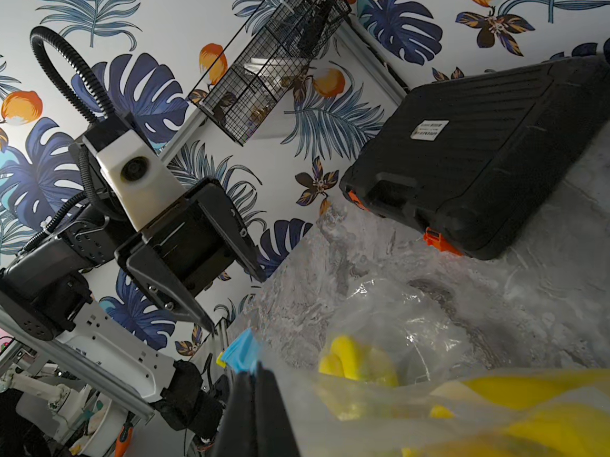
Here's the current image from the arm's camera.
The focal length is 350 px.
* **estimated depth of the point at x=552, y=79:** 488 millimetres
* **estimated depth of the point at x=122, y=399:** 909 millimetres
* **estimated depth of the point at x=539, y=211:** 495 millimetres
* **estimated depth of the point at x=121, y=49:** 715 millimetres
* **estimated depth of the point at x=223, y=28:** 768 millimetres
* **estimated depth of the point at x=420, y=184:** 562 millimetres
